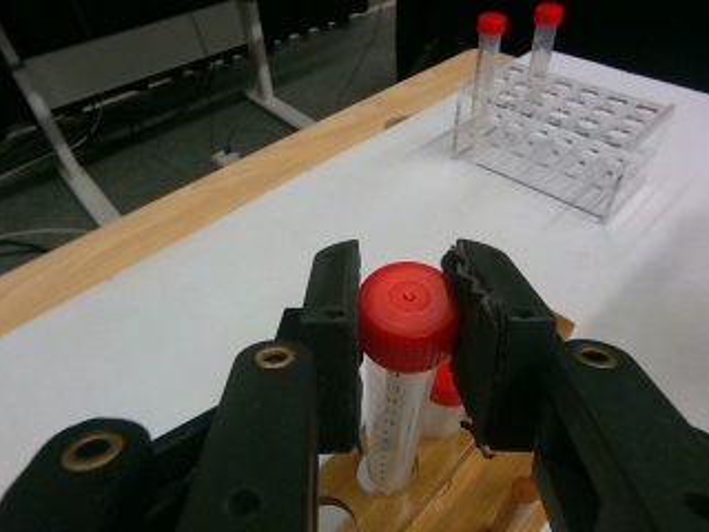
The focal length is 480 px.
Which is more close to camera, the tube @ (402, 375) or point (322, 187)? The tube @ (402, 375).
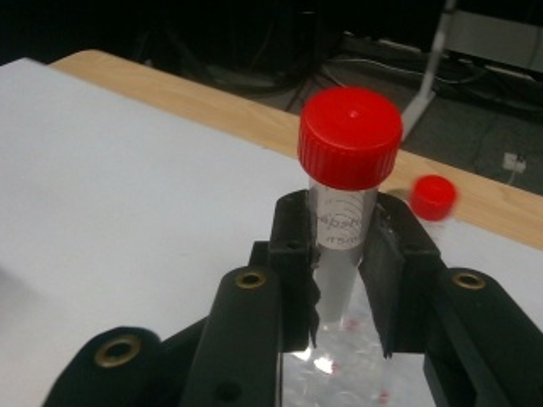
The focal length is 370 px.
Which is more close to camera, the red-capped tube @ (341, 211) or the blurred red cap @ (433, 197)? The red-capped tube.
